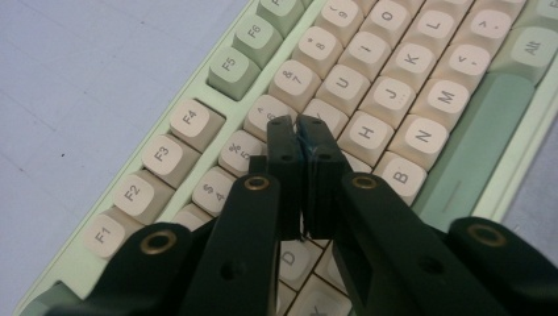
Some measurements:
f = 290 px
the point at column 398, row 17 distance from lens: 12 centimeters
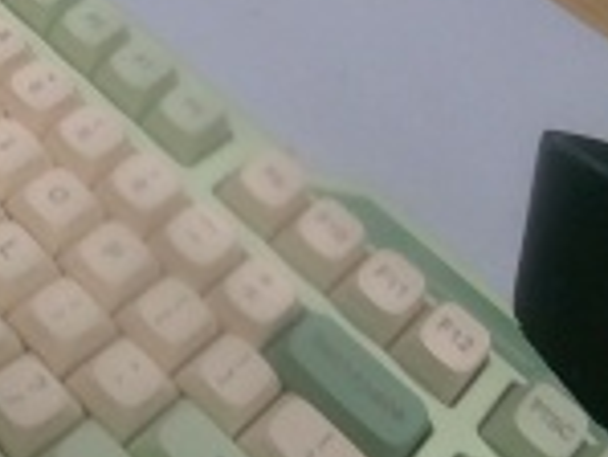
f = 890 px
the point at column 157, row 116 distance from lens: 23 centimeters
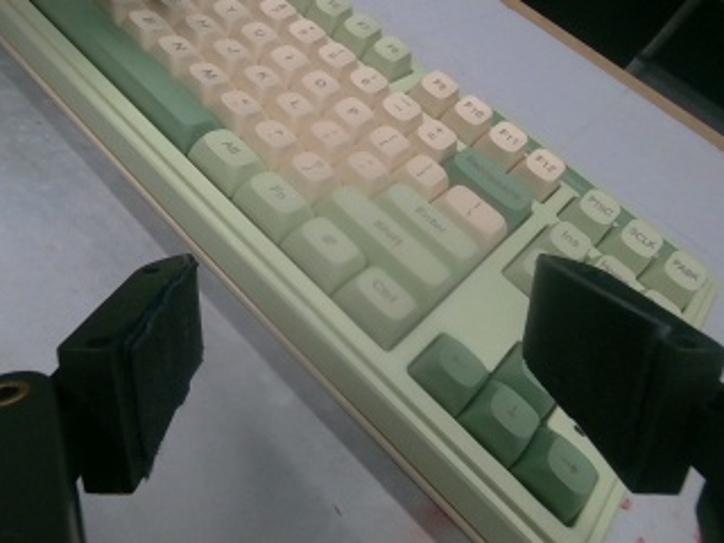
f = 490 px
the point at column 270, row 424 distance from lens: 14 centimeters
